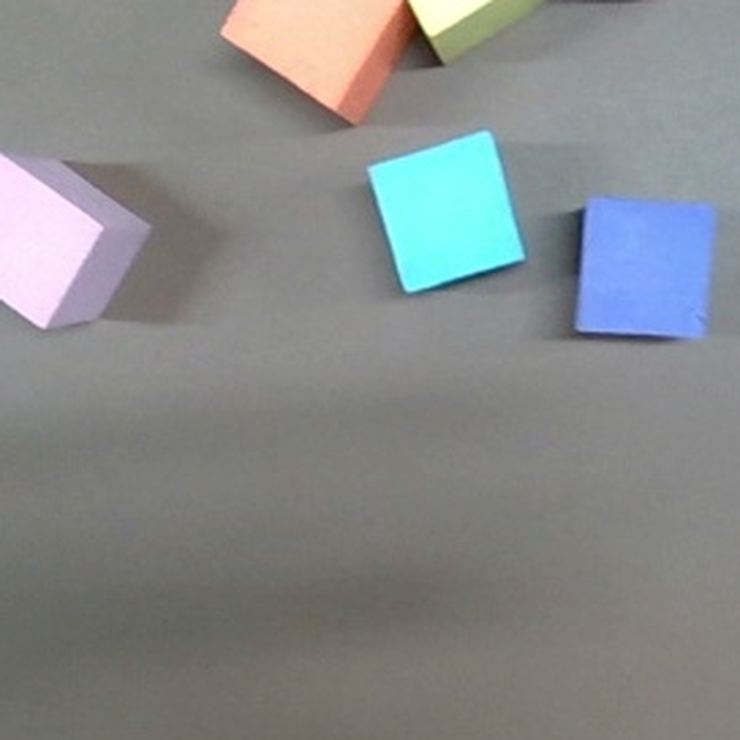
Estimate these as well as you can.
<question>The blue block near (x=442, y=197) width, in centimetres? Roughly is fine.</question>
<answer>6 centimetres</answer>
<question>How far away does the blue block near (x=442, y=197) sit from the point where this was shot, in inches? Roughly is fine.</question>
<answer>19 inches</answer>
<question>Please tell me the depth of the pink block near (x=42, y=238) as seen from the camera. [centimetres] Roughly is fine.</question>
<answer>49 centimetres</answer>
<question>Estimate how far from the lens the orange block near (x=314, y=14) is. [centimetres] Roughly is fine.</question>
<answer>47 centimetres</answer>
